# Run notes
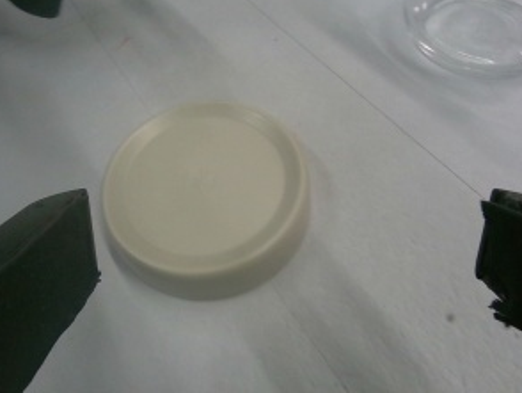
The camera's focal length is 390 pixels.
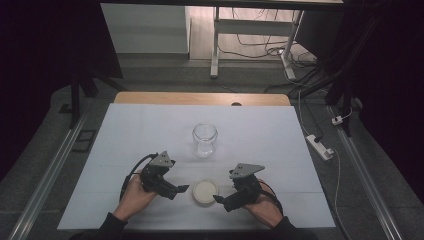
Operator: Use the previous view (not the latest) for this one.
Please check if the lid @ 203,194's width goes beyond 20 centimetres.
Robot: No.
